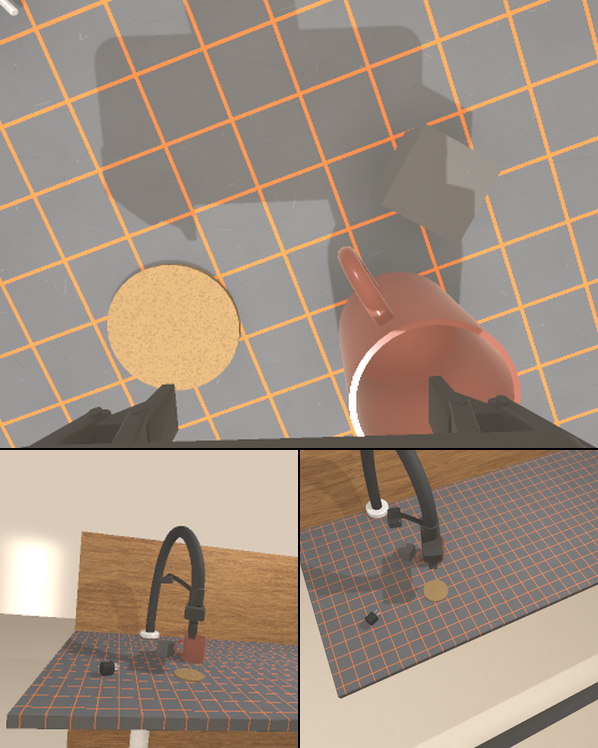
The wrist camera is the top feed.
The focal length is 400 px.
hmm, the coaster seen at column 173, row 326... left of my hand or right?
Left
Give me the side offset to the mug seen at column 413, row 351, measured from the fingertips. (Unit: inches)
Right: 2.7 in
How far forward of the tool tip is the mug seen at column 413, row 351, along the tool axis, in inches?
Roughly 3.9 in
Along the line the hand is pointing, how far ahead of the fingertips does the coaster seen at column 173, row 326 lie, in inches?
Roughly 3.8 in
